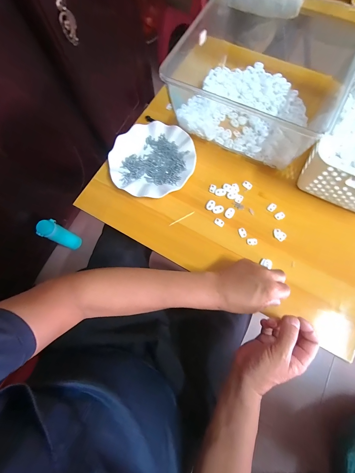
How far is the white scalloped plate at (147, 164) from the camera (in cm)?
47.2
